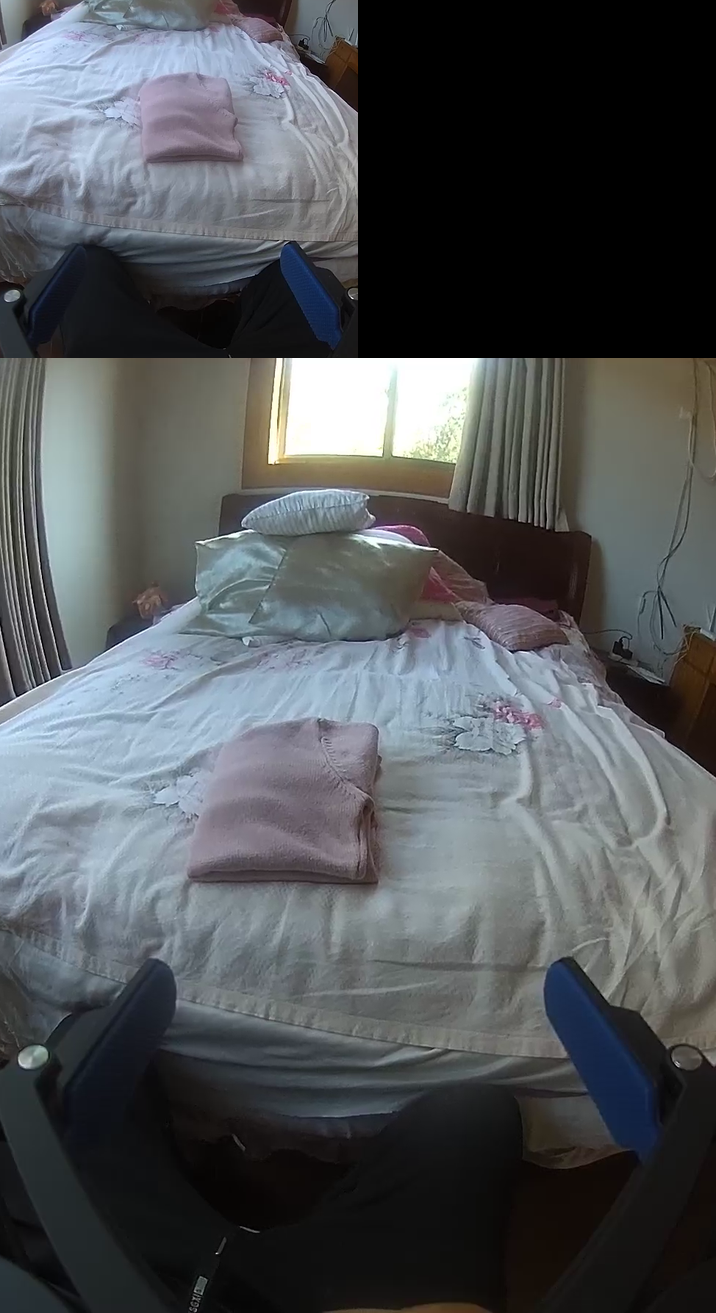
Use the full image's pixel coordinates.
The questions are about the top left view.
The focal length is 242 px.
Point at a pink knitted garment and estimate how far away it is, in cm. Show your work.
Location: (189, 118)
Opposite edges: (140, 121), (235, 115)
Size in the image = sqrt((235 - 140)^2 + (121 - 115)^2) = 95 px
Actual size ≈ 22.4 cm
Depth = focal length * actual size / size in the image = 242 * 22.4 / 95 = 57.1 cm
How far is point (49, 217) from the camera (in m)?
0.421
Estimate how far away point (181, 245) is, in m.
0.461
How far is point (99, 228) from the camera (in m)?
0.437
